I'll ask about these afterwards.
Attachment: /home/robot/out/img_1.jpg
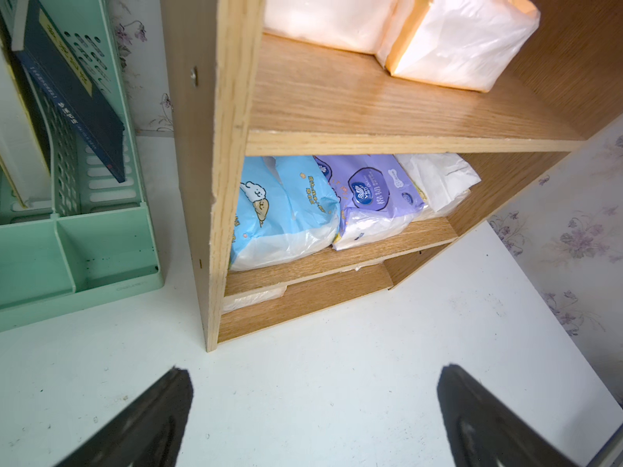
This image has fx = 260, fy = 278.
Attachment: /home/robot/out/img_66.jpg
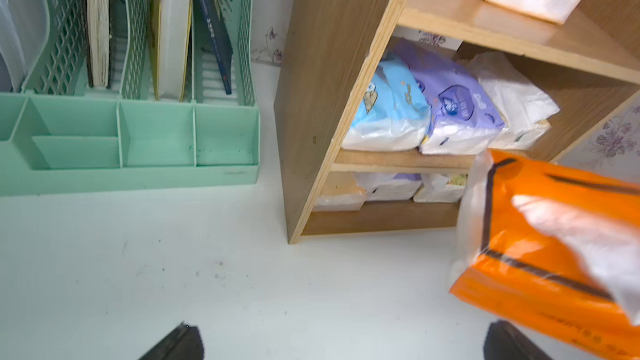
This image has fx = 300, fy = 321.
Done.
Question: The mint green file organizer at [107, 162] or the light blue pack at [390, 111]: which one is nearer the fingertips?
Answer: the light blue pack

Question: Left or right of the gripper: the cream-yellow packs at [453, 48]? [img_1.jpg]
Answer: right

